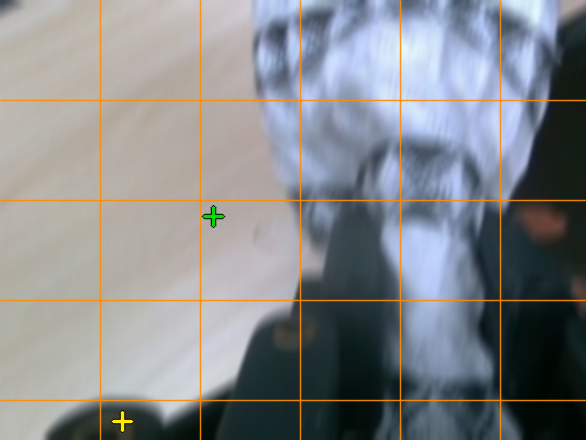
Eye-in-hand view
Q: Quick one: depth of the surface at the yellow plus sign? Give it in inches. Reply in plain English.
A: Its depth is about 2.4 inches.
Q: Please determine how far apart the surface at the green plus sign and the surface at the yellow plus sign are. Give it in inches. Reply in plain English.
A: I get 8.5 inches.
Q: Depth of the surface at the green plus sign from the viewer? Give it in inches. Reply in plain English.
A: 10.9 inches or so.
